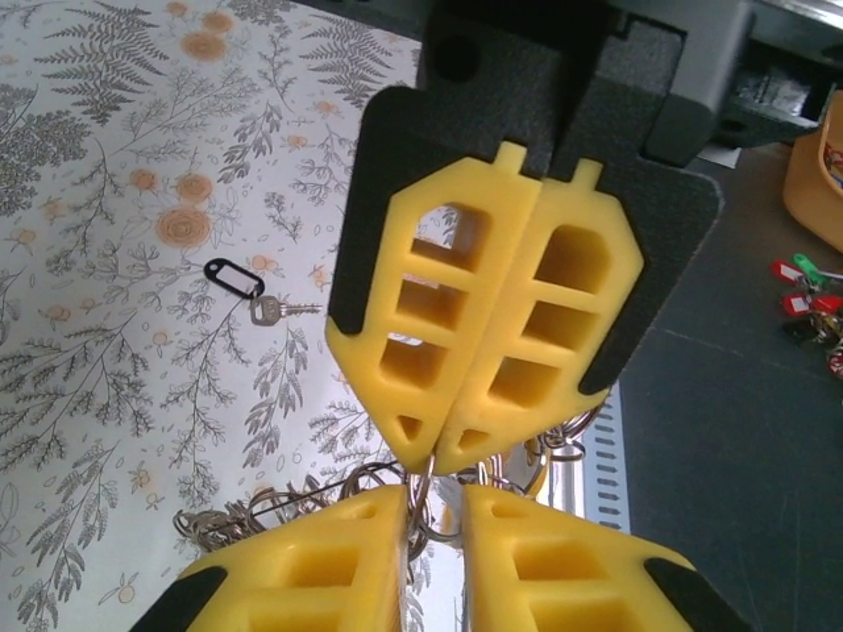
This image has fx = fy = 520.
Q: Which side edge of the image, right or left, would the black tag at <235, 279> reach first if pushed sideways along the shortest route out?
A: left
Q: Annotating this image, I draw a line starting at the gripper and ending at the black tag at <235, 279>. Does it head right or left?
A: left
